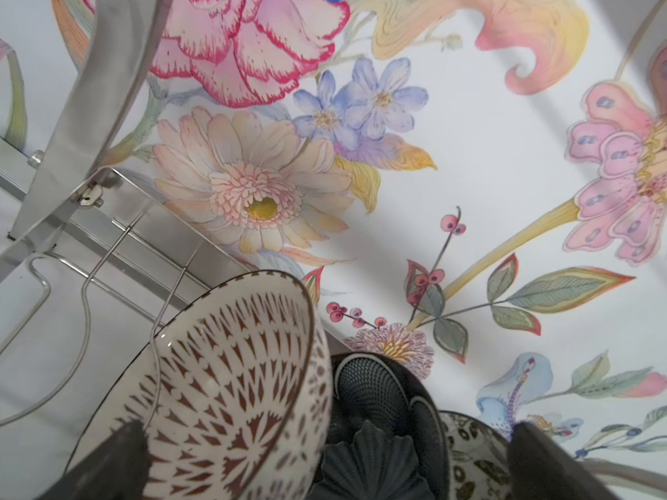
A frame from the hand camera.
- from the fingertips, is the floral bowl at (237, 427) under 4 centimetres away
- nope
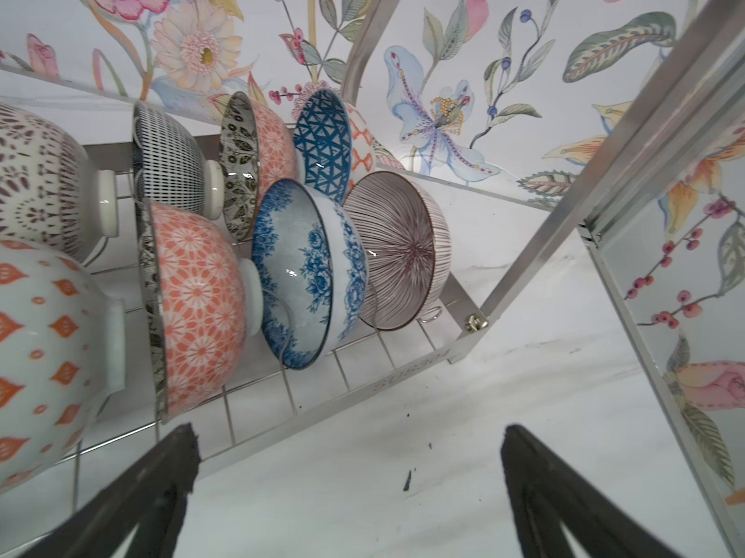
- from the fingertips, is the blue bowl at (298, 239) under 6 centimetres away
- nope
